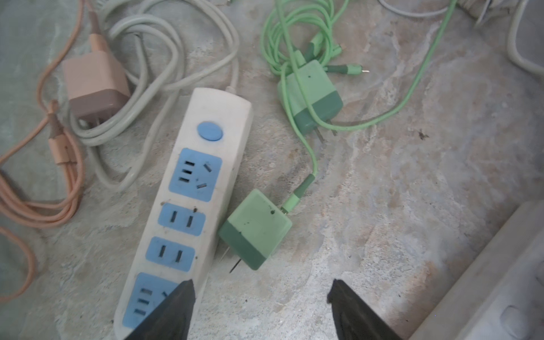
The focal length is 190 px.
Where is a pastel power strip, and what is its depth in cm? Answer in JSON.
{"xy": [178, 242], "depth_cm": 13.5}
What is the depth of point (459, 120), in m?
0.182
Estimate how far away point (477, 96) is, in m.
0.186
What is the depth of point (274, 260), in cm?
16.0
